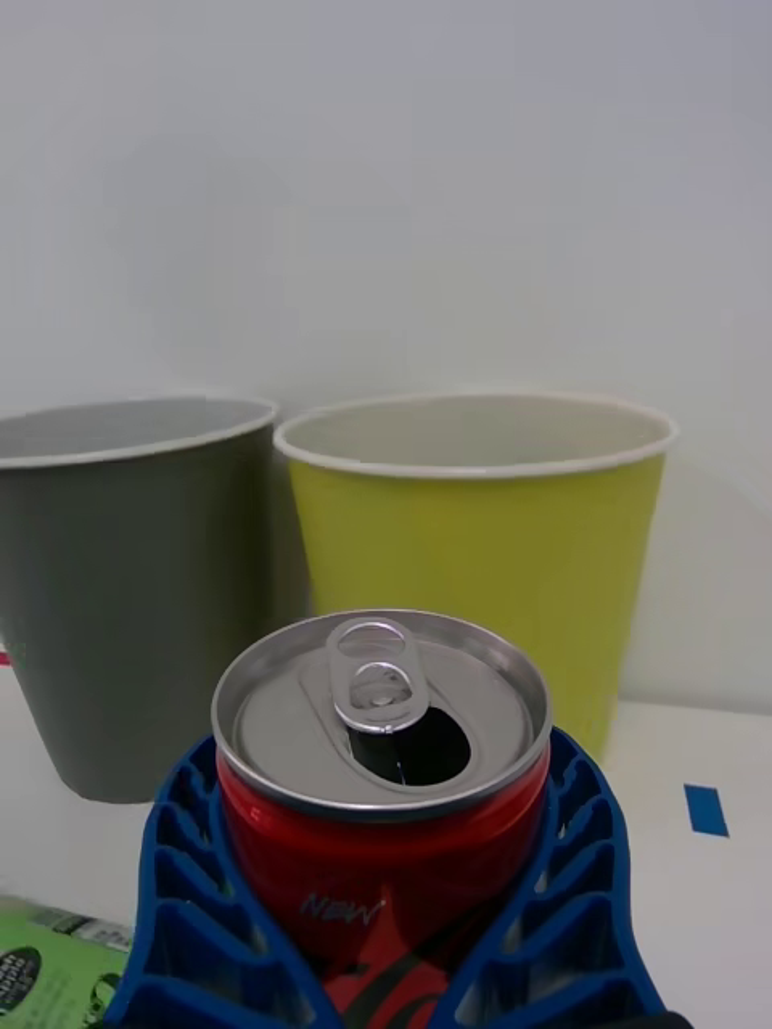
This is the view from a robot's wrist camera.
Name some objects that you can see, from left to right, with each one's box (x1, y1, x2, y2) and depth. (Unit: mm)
- dark gray bucket: [0, 397, 275, 802], 327 mm
- green snack bag: [0, 897, 132, 1029], 232 mm
- yellow-green bucket: [275, 394, 677, 756], 251 mm
- blue tape piece: [684, 785, 729, 838], 372 mm

